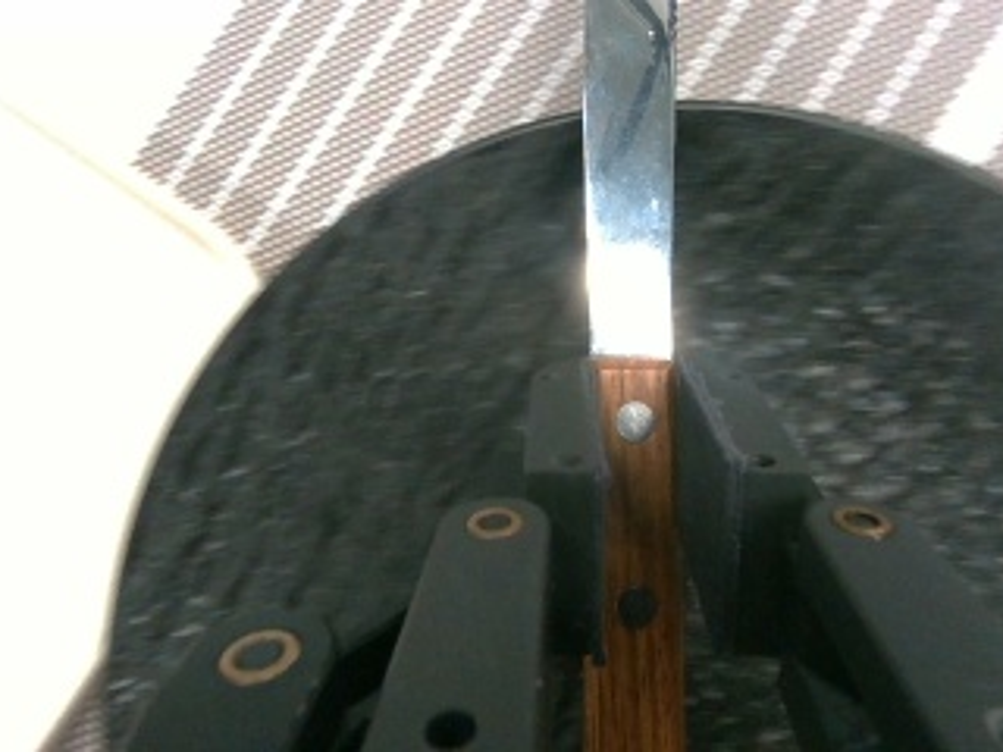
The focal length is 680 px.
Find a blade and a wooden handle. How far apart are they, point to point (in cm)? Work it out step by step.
Blade: at (634, 211), depth ≈ 9.6 cm
Wooden handle: at (634, 684), depth ≈ 9.2 cm
Gap across the image ≈ 6.5 cm
Depth gap = 9.6 − 9.2 = 0.4 cm
Total distance = √(gap across the image² + depth gap²) = √(6.5² + 0.4²) = 6.5 cm
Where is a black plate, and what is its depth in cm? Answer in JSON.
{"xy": [1001, 399], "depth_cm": 12.1}
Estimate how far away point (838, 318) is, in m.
0.127
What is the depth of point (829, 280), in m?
0.126
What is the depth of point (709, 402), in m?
0.087
